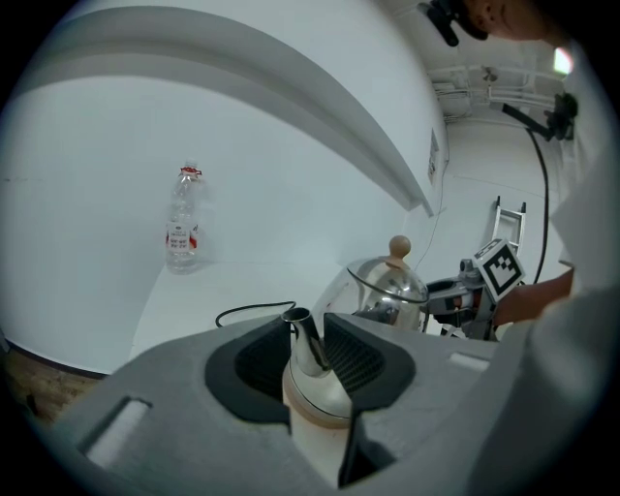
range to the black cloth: Not in this picture
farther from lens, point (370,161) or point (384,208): Point (384,208)
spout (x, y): (302,344)
